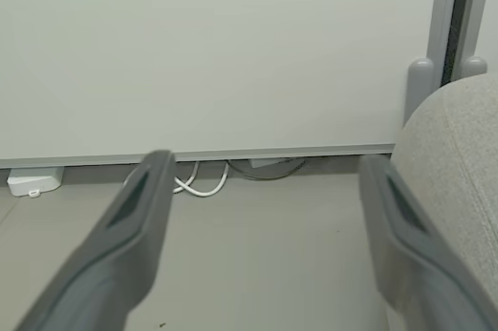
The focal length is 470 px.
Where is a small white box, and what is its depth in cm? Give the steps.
Location: (30, 181)
Opposite edges: (8, 183), (61, 181)
Size in pixels = sqrt((61 - 8)**2 + (183 - 181)**2) = 53 px
True size ~ 9.8 cm
Depth = focal length * true size / size in pixels = 470 * 9.8 / 53 = 86.9 cm
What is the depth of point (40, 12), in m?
0.696
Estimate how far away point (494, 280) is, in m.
0.276
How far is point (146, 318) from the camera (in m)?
0.648
